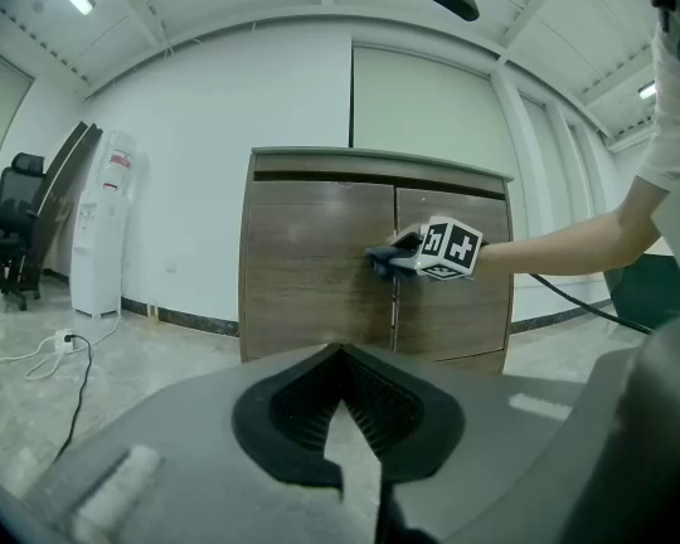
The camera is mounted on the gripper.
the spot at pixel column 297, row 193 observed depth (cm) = 41.9
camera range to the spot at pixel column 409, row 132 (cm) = 110.3
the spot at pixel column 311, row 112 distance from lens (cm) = 91.9
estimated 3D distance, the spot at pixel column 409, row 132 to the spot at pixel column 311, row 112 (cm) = 70.6
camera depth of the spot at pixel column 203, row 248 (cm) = 92.7
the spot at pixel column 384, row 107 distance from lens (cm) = 108.8
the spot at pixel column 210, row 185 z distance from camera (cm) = 90.7
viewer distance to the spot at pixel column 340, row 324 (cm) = 44.1
